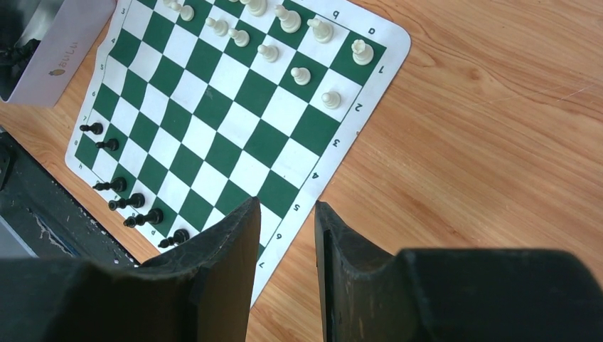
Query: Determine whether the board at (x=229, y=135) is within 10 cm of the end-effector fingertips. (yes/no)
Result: No
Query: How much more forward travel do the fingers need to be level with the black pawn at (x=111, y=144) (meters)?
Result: 0.185 m
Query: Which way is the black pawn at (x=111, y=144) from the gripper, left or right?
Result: Left
